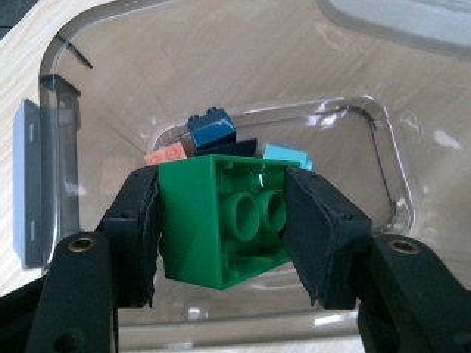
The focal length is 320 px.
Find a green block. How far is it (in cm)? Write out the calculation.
Pixel: (222, 202)
Opposite edges: (226, 156), (226, 287)
Span in pixels = 287 - 156 = 131 px
True span ≈ 3.6 cm
Depth = focal length · true span / span in pixels = 320 · 3.6 / 131 = 8.8 cm
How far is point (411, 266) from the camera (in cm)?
6.1
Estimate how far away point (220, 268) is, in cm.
8.5
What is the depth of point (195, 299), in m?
0.250
